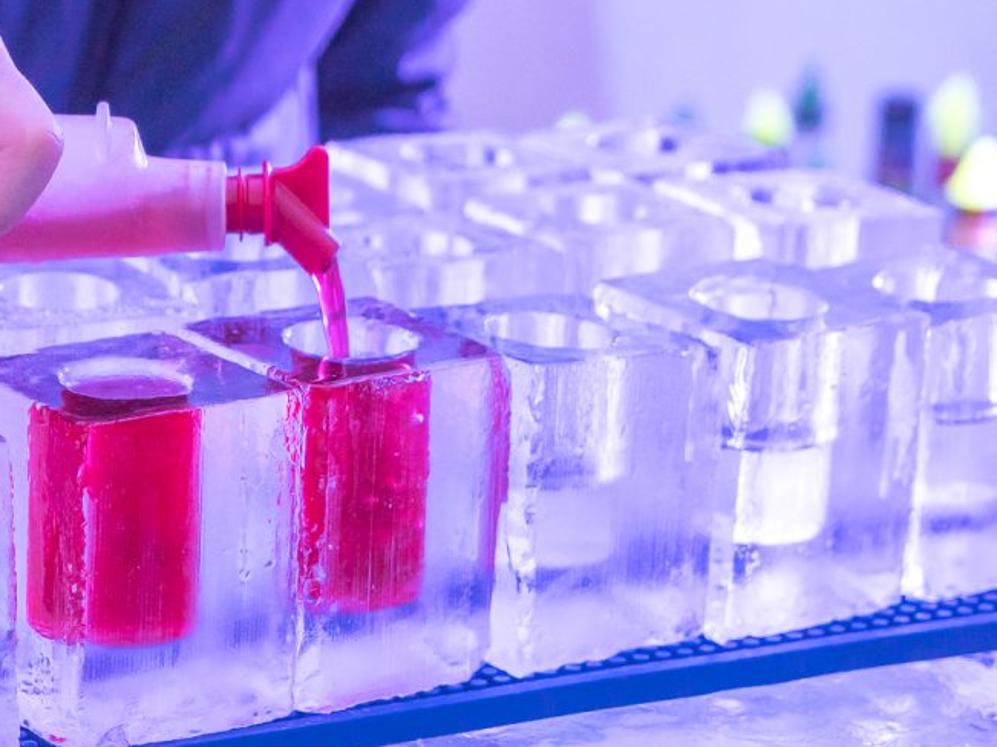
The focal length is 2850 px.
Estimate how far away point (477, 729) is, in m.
0.801
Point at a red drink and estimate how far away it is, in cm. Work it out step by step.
Pixel: (115, 512)
Edges: (107, 643), (121, 377)
Size in pixels = sqrt((121 - 107)**2 + (643 - 377)**2) = 266 px
Real size ~ 7.1 cm
Depth = focal length * real size / size in pixels = 2850 * 7.1 / 266 = 76.1 cm
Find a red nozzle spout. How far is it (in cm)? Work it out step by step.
Pixel: (285, 208)
Edges: (236, 173), (337, 250)
Size in pixels = sqrt((337 - 236)**2 + (250 - 173)**2) = 127 px
Real size ~ 3.6 cm
Depth = focal length * real size / size in pixels = 2850 * 3.6 / 127 = 80.8 cm
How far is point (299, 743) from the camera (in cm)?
77.7
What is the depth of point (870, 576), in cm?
86.7
